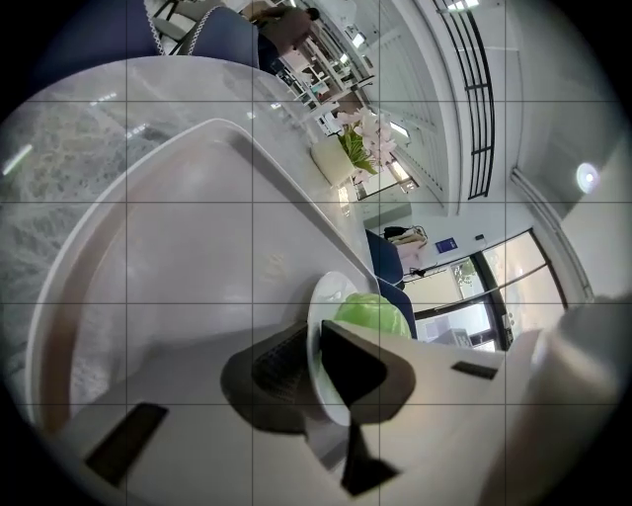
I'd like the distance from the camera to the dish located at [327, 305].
Estimated at 5.0 inches.

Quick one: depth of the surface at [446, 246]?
It's roughly 96.3 inches from the lens.

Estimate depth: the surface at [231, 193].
3.7 inches.

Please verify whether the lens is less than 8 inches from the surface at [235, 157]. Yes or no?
yes

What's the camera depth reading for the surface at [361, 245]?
Looks like 17.7 inches.

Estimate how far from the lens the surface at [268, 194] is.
The camera is 5.0 inches from the surface at [268, 194].

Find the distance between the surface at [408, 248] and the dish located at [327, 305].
Roughly 119.2 inches in a straight line.

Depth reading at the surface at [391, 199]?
Its depth is about 125.9 inches.

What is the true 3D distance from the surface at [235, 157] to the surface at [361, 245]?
It's about 16.0 inches.

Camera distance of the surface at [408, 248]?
Close to 102.4 inches.

